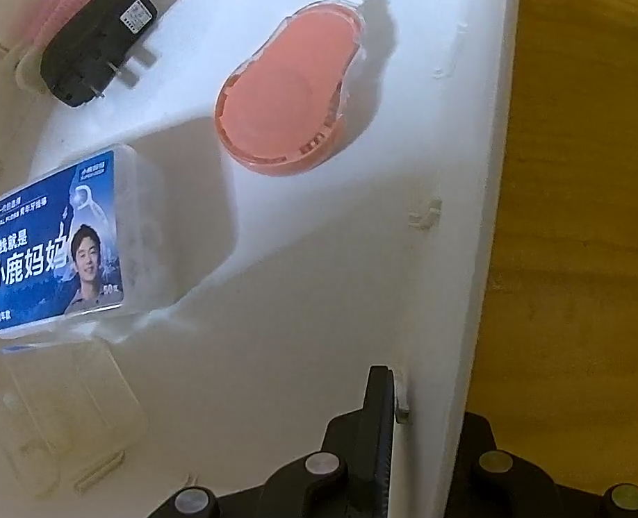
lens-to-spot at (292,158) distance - 132 millimetres
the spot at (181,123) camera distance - 148 millimetres
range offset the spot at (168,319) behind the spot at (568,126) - 27 millimetres
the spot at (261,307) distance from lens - 137 millimetres
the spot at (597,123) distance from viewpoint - 116 millimetres
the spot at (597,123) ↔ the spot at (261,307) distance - 128 millimetres
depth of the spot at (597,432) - 104 millimetres
